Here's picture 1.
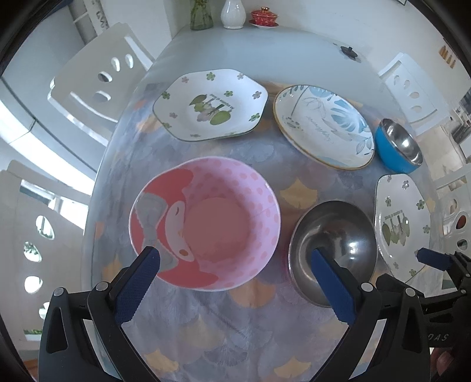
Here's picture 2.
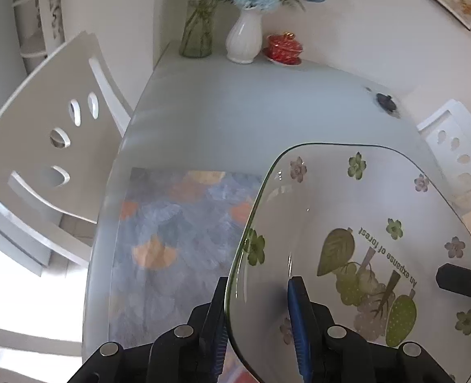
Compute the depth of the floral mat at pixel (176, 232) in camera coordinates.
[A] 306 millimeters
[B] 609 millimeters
[A]
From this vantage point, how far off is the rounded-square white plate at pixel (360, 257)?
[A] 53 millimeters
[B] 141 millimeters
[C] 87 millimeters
[B]
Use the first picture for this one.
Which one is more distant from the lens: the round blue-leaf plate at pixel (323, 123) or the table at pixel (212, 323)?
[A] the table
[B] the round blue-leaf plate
[B]
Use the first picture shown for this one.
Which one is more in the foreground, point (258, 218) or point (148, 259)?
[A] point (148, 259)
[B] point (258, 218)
[A]
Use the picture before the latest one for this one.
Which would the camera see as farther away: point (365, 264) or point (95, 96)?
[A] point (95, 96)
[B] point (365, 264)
[A]
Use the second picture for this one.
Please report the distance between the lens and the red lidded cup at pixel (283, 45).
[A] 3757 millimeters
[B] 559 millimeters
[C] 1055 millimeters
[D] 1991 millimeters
[B]
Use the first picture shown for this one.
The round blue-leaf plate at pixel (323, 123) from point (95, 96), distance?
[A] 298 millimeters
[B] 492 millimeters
[B]
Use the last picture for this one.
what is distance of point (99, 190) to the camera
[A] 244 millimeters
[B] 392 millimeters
[B]
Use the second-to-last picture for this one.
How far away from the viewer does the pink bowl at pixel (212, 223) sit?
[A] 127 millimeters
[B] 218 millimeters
[B]
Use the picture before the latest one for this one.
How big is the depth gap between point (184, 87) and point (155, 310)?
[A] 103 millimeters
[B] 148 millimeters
[A]
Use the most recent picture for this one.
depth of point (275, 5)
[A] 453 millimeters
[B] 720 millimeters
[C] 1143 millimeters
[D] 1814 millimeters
[A]
